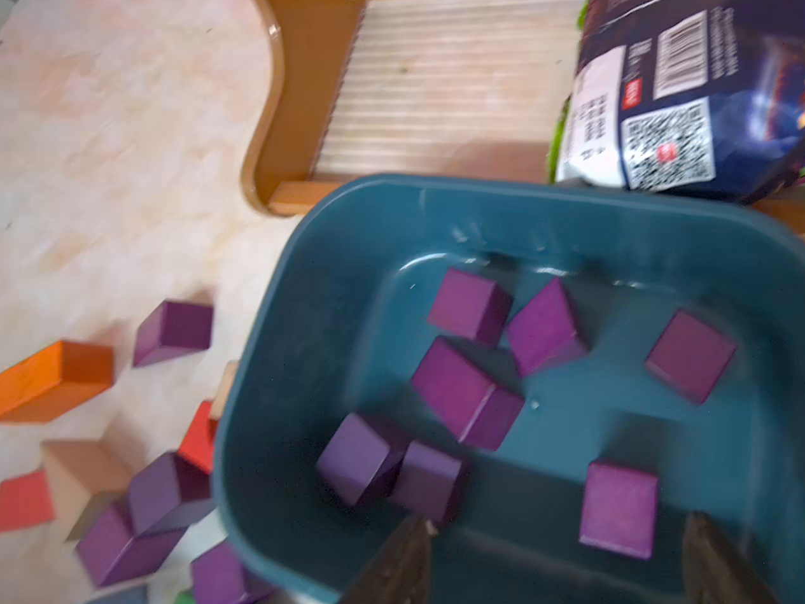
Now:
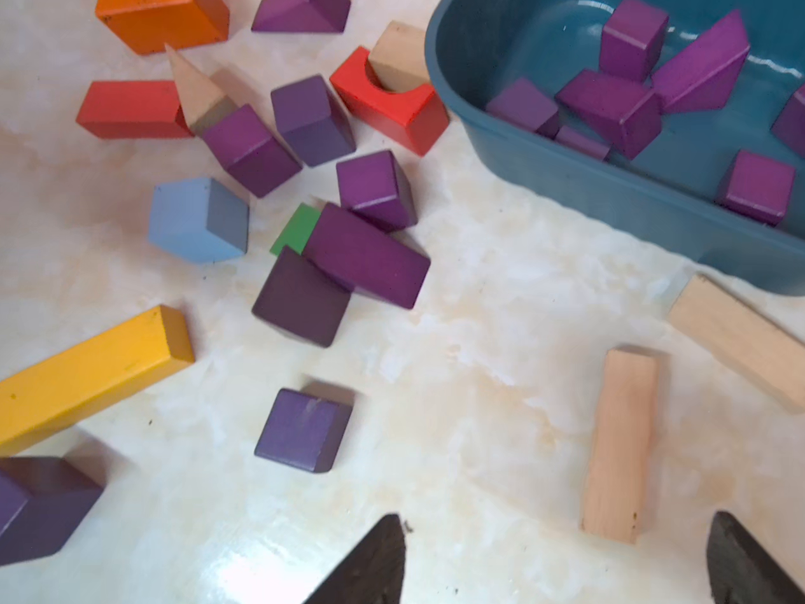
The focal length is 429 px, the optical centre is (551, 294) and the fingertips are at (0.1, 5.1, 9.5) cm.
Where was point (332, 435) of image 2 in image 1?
out of view
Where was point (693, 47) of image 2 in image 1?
[532, 311]
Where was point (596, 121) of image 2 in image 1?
[443, 424]
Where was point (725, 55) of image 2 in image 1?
[558, 335]
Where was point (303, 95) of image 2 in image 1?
[150, 488]
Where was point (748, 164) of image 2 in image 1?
[600, 483]
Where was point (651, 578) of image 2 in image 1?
out of view
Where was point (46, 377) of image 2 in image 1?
out of view
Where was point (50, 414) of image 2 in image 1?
out of view
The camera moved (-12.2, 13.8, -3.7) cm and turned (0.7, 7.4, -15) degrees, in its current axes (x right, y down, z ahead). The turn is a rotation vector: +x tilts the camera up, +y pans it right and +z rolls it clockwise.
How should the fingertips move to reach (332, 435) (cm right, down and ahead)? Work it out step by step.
Same point in image 1: out of view, so can't triangulate
Estimated depth ~ 19.9 cm
Right of the camera ~ -10.2 cm
Down from the camera ~ 6.1 cm
Offset = (right, down, depth) - fingertips = (-10.2, 6.1, 19.9) - (0.1, 5.1, 9.5) = (-10.3, 1.0, 10.4) cm
Between the fingers? no
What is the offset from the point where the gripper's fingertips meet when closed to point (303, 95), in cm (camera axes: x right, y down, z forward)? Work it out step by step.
Same point in image 1: (150, 488)
Lens distortion: small
Without the rotation = (150, 488) rotated by (-0.7, -7.4, 15) degrees = (-17, 389)
Parallax in x = -17 - 303 = -320 px
Pixels from centre = -17 - 551 = -568 px
Depth = (focal length * move right - pixels from centre * move ahead) / parallax = (429 * (-12.2) - (-568) * (-3.7)) / (-320) = (-5233.8 - 2101.6) / (-320) = -7335.4 / (-320) = 22.9 cm
Right of the camera ~ -13.3 cm
Down from the camera ~ -9.9 cm
Offset = (right, down, depth) - fingertips = (-13.3, -9.9, 22.9) - (0.1, 5.1, 9.5) = (-13.4, -15.0, 13.4) cm
Between the fingers? no
